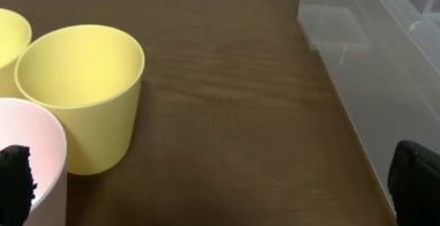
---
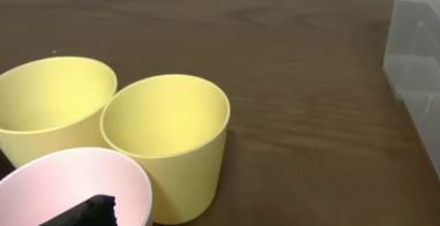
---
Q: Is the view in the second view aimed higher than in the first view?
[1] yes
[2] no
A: [1] yes
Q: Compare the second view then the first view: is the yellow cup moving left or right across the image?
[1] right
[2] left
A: [2] left
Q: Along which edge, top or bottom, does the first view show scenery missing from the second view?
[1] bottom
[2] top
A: [1] bottom
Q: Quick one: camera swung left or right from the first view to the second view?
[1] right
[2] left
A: [2] left
